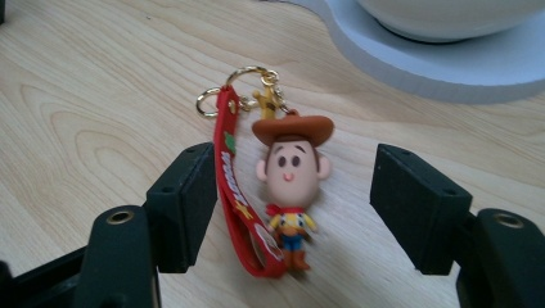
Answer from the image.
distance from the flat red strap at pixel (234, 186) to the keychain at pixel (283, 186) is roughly 23 mm
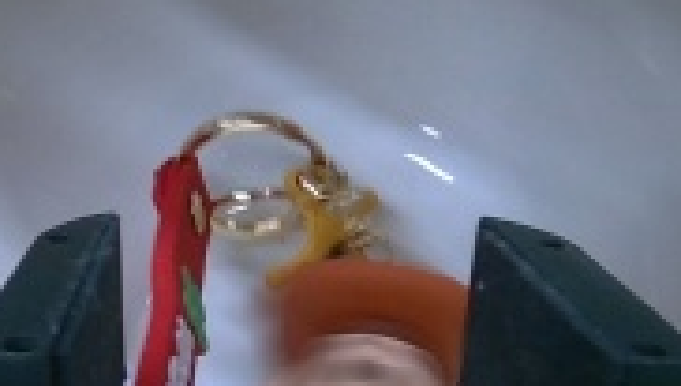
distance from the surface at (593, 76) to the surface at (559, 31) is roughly 9 mm
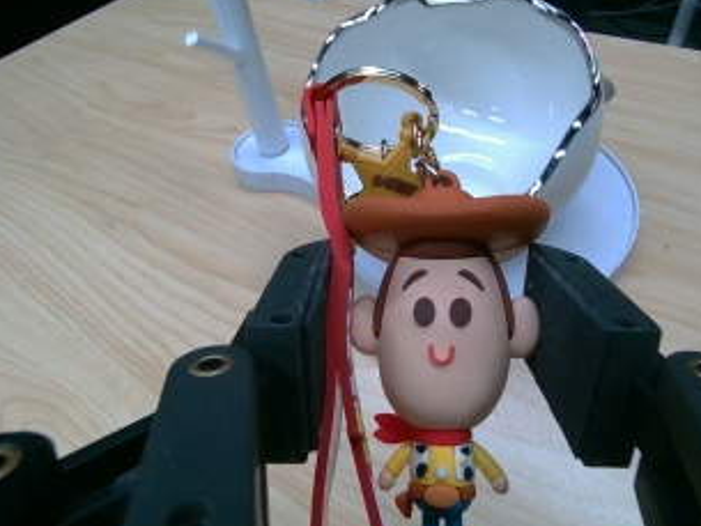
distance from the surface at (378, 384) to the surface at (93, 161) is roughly 293 mm
